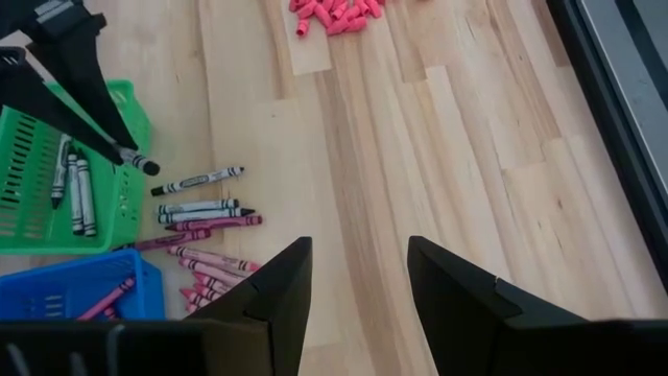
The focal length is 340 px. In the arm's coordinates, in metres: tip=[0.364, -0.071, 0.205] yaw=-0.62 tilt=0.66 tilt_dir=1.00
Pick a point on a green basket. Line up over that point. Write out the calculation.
Green basket: pixel (36, 226)
Where the gripper would land: (350, 277)
Gap right in the picture ≈ -0.292 m
Gap up in the picture ≈ 0.043 m
Picture right, in the arm's axes = (cos(yaw), sin(yaw)) = (cos(-0.62), sin(-0.62)) = (0.814, -0.581)
Picture up, in the arm's axes = (-sin(yaw), cos(yaw)) = (0.581, 0.814)
Move = gap right × picture right + gap up × picture up = -0.292 × (0.814, -0.581) + 0.043 × (0.581, 0.814) = (-0.213, 0.205) m
Goal = tip + move = (0.364, -0.071) + (-0.213, 0.205) = (0.151, 0.134) m
Length of the move = √((-0.213)² + 0.205²) = 0.296 m
Lined up before the move (within 0.02 m)? 0.296 ≥ 0.02, so no
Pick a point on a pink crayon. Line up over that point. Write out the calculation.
Pink crayon: pixel (254, 219)
Where the gripper would land: (350, 277)
Gap right in the picture ≈ -0.090 m
Gap up in the picture ≈ 0.052 m
Picture right, in the arm's axes = (cos(yaw), sin(yaw)) = (cos(-0.62), sin(-0.62)) = (0.814, -0.581)
Picture up, in the arm's axes = (-sin(yaw), cos(yaw)) = (0.581, 0.814)
Move = gap right × picture right + gap up × picture up = -0.090 × (0.814, -0.581) + 0.052 × (0.581, 0.814) = (-0.043, 0.095) m
Goal = tip + move = (0.364, -0.071) + (-0.043, 0.095) = (0.321, 0.024) m
Length of the move = √((-0.043)² + 0.095²) = 0.104 m
Lined up before the move (within 0.02 m)? 0.104 ≥ 0.02, so no
